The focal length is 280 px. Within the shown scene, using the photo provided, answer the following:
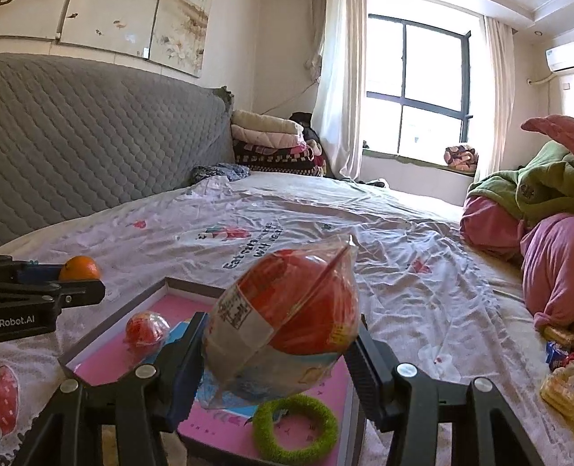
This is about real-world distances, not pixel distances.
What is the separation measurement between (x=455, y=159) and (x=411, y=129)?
850mm

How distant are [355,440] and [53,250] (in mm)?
649

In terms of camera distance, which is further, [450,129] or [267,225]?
[450,129]

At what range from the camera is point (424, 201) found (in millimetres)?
1339

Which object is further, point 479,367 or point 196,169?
point 196,169

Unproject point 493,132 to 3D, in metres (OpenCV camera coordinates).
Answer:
(2.080, -1.033, 2.044)

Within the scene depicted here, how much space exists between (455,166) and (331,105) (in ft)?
4.606

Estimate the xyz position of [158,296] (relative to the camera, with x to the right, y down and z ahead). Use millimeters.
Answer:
(-193, 94, 371)

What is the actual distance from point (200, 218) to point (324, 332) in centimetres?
70.2

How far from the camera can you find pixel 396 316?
38.4 centimetres

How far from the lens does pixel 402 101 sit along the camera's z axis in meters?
2.932

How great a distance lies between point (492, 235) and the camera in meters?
0.662

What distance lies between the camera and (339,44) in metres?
2.177

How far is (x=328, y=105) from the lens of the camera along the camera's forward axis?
7.901 feet

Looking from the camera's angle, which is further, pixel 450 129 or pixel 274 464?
pixel 450 129

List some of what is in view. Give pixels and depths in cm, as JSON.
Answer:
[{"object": "red-and-white snack bag", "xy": [282, 323], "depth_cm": 7.3}, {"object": "small red wrapped ball", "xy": [146, 328], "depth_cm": 24.5}]

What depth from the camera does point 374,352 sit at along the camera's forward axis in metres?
0.079

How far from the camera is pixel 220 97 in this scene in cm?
171.2
